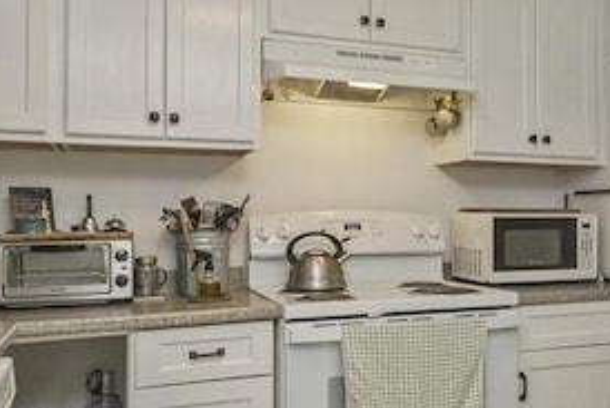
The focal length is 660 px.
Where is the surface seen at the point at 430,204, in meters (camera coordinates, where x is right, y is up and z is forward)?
(0.60, 0.00, 3.05)

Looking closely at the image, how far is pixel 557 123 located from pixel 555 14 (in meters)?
0.49

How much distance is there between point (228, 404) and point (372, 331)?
19.9 inches

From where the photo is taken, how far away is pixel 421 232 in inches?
112

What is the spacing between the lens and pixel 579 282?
2.69m

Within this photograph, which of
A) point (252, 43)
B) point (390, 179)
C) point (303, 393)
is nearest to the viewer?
point (303, 393)

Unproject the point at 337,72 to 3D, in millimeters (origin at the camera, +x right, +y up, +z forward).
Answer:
(136, 490, 2492)

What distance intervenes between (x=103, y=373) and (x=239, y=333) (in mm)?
688

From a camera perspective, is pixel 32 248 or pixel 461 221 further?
pixel 461 221

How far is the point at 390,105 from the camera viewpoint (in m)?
3.00

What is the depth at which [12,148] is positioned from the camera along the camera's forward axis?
102 inches

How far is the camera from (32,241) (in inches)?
91.0

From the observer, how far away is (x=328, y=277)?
2.50 metres

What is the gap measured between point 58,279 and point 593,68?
2350 millimetres

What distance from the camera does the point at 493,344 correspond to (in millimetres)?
2298

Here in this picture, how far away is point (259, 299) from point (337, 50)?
0.97m

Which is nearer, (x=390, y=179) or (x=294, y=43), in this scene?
(x=294, y=43)

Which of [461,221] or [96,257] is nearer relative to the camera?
[96,257]

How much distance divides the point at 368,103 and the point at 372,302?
1.10 meters

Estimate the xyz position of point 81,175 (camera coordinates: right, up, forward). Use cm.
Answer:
(-82, 11, 267)

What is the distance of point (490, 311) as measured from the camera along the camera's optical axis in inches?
90.5

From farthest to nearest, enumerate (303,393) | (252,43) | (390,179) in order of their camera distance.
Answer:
(390,179)
(252,43)
(303,393)

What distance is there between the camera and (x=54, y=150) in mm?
2613
